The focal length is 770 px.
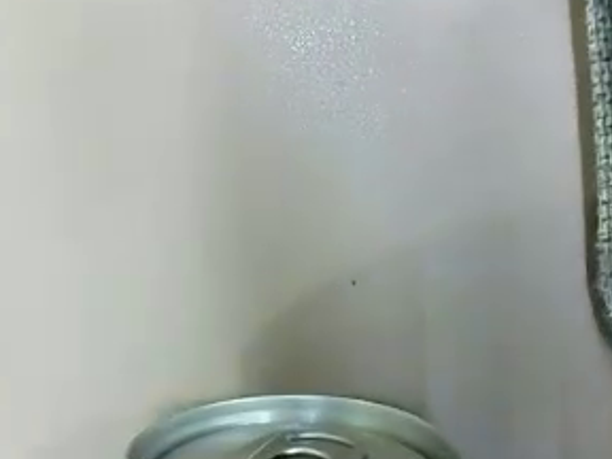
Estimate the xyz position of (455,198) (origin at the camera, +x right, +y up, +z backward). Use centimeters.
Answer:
(2.5, 0.6, -12.9)

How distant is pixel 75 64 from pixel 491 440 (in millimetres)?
99

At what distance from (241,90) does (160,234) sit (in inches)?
1.10

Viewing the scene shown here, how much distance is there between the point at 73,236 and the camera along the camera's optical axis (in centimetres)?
12.8

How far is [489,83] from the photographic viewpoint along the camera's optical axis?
12.7 cm

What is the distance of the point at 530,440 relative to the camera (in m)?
0.134

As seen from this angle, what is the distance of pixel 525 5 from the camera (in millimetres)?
125

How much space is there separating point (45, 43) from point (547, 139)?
0.087 meters

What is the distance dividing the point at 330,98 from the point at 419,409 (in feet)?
0.184

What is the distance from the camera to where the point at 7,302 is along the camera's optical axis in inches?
5.05

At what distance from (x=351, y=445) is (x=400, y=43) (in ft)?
0.216

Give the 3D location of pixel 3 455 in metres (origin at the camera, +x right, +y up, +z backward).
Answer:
(-0.057, -0.041, -0.131)

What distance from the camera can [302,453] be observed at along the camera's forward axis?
110mm

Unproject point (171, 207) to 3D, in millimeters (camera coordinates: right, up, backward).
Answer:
(-23, 4, -128)

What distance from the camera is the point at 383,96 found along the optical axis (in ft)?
0.416

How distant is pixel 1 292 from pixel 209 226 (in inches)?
1.54

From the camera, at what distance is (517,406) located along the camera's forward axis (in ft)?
0.437

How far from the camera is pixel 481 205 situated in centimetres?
12.9
